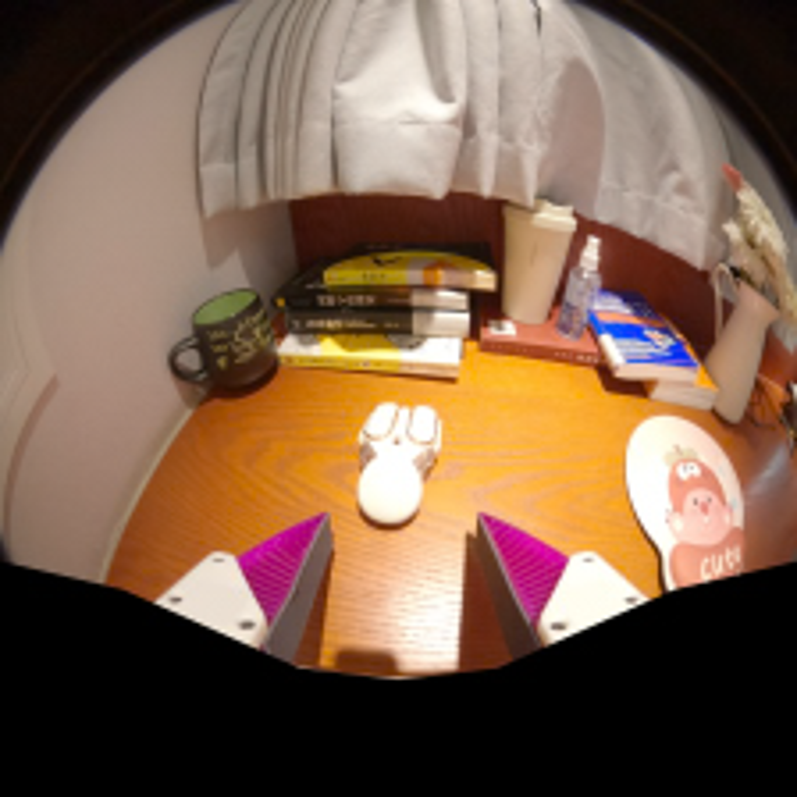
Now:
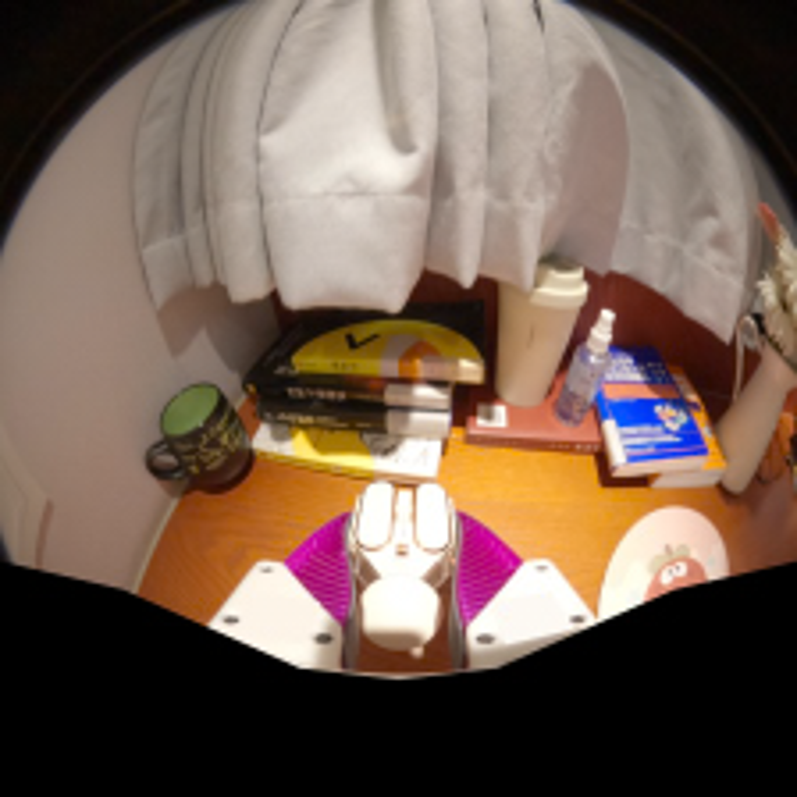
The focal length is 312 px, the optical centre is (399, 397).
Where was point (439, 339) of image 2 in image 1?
[455, 259]
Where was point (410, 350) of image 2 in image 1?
[432, 264]
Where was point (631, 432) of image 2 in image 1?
[625, 344]
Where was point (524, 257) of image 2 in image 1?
[526, 182]
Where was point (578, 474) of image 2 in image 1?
[583, 380]
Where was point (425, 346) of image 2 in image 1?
[443, 263]
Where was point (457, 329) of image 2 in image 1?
[468, 256]
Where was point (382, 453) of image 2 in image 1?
[408, 348]
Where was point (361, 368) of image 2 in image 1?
[388, 277]
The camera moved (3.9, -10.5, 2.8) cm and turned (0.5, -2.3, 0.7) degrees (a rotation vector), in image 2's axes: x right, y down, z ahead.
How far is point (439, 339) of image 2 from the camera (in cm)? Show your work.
In image 1: (455, 259)
Lens distortion: too large to triangulate
Depth by eye ≈ 32.7 cm
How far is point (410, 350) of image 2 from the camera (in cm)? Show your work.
In image 1: (432, 264)
Lens distortion: too large to triangulate
Depth by eye ≈ 31.6 cm
